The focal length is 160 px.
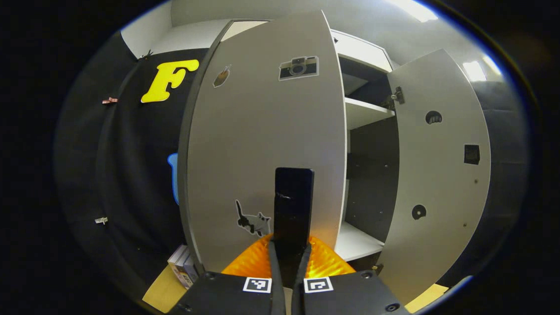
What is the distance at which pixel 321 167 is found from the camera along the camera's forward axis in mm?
142

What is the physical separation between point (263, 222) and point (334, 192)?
0.286 feet

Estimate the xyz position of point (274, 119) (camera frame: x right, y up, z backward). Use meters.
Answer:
(-0.006, 0.045, -0.162)

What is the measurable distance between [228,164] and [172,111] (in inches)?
22.84

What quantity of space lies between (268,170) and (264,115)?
6.7 cm

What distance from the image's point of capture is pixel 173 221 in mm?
505

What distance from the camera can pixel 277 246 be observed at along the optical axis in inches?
4.01

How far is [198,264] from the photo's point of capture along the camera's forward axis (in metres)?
0.15

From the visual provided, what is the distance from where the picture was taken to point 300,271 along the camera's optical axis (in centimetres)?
7.2

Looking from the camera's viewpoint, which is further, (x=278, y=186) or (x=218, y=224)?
(x=218, y=224)

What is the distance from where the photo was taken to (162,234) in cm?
47.8

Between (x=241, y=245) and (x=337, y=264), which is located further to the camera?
(x=241, y=245)

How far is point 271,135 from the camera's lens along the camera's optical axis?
16.1cm

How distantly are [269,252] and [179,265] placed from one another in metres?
0.18

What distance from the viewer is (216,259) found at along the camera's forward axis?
14.8 cm

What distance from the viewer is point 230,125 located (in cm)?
16.8

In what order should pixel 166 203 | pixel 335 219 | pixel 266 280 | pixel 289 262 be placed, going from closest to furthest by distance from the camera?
pixel 266 280 → pixel 289 262 → pixel 335 219 → pixel 166 203

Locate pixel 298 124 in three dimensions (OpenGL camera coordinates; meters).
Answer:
(0.018, 0.038, -0.154)

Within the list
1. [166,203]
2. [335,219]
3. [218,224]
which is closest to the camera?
[335,219]

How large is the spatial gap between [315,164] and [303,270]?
102 mm

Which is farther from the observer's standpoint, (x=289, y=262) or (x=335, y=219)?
(x=335, y=219)

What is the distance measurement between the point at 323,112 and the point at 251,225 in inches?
6.13

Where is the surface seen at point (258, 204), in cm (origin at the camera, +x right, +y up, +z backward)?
(-2.3, -5.6, -16.0)
